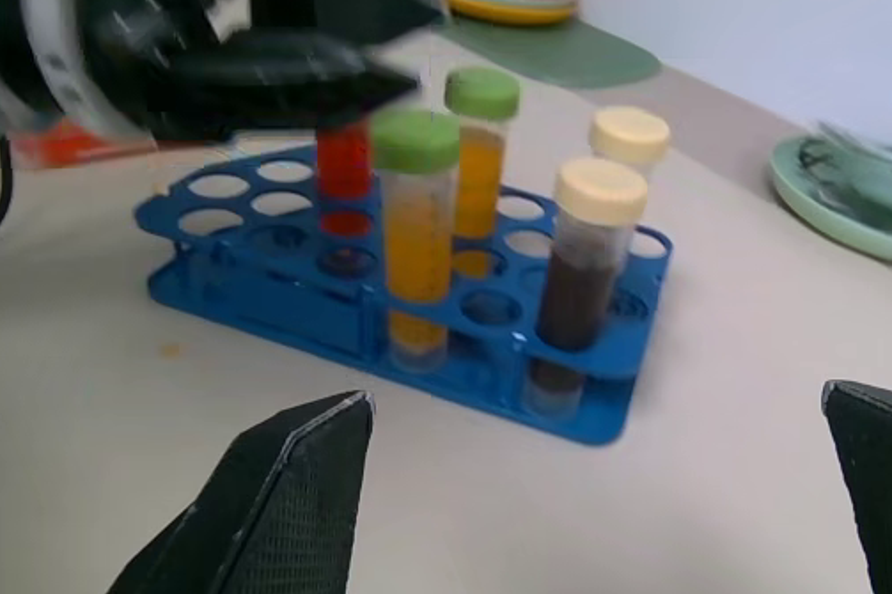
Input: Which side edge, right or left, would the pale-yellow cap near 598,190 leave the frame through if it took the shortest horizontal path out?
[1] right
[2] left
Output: 1
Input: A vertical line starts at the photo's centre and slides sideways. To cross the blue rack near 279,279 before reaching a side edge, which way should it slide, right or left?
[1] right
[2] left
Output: 2
